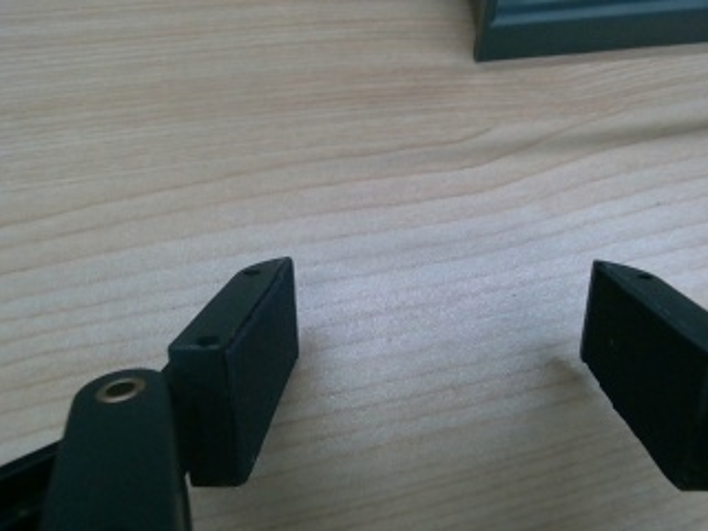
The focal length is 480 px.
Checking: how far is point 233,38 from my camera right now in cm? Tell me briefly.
Roughly 16.5 cm from the viewpoint.

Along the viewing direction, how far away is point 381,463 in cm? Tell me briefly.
The depth is 10.2 cm.

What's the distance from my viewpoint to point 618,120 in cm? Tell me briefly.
Depth: 14.2 cm.

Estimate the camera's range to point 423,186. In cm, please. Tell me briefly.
It's about 13.4 cm away.

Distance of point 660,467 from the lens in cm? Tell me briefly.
Its depth is about 7.0 cm.

